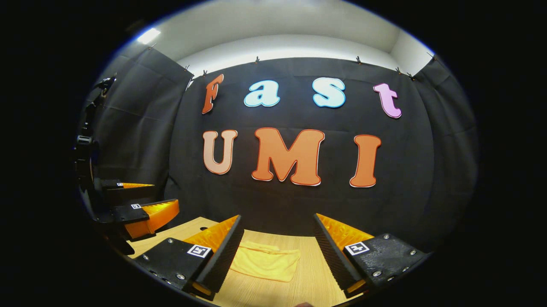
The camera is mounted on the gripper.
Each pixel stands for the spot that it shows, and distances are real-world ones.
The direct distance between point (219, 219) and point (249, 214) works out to 24.6 cm.
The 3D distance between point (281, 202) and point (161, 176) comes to 90.8 cm.
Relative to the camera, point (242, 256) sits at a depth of 43.4 cm.
